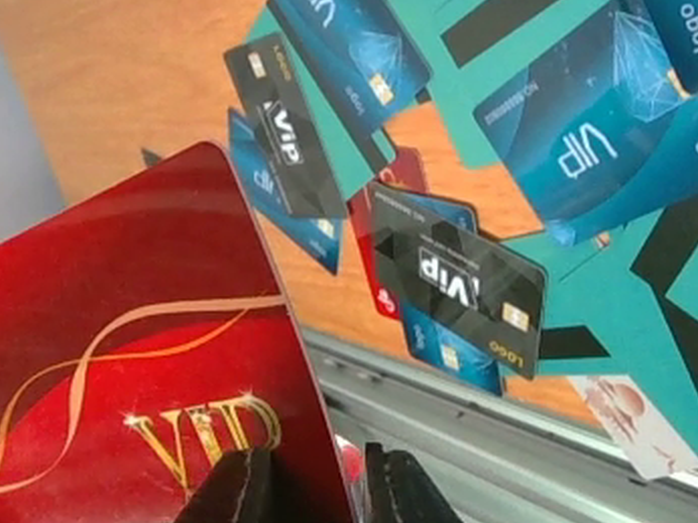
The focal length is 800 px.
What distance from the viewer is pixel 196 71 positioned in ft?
1.299

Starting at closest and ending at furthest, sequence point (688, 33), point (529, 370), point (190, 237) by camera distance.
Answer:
point (190, 237) → point (688, 33) → point (529, 370)

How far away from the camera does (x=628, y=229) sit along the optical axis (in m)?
0.236

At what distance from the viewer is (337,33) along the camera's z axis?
0.296 m

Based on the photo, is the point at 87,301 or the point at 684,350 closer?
the point at 87,301

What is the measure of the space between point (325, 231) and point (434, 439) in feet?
0.366

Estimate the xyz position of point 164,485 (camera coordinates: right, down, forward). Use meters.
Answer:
(-0.027, 0.033, 0.119)

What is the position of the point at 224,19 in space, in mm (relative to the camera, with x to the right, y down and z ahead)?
(-57, -110, 353)

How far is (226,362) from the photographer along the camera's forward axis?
10.7 centimetres

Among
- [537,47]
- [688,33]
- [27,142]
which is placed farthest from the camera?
[27,142]

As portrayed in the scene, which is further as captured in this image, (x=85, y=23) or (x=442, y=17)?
(x=85, y=23)

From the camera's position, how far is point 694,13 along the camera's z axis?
18.5 centimetres

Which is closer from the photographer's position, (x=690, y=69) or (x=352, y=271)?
(x=690, y=69)

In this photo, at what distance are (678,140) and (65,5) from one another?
1.319ft

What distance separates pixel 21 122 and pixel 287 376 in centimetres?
68.7

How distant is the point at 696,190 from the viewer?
21.1 cm

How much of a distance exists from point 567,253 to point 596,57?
2.82 inches

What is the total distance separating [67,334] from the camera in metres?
0.115

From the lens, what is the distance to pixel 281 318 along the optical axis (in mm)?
102

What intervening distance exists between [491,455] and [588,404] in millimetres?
74

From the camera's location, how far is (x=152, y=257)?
0.106m

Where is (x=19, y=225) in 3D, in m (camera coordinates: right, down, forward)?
(-0.308, -0.034, 0.725)
